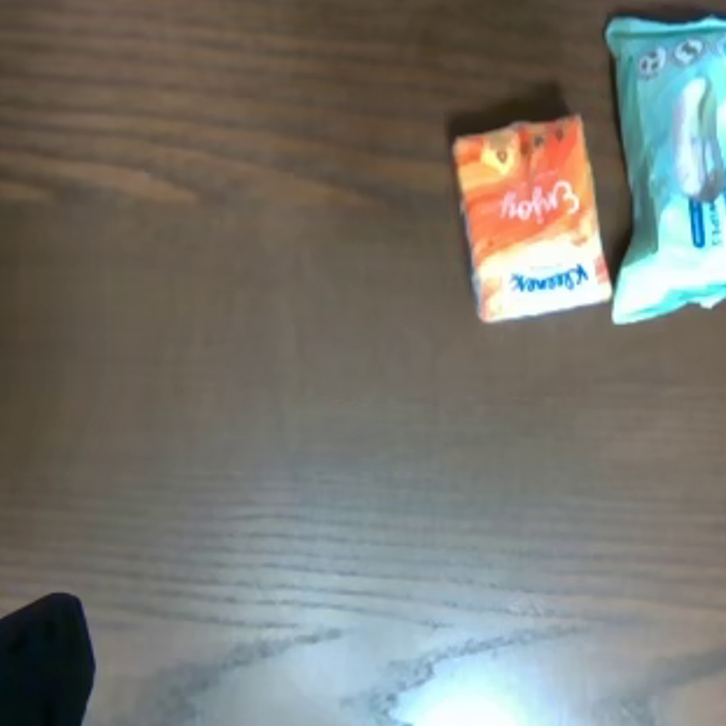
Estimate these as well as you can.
<question>Is the teal wrapper sitting left or right of the small orange packet in the photo?</question>
<answer>right</answer>
<question>Does the small orange packet measure under 2.8 cm across?</question>
<answer>no</answer>
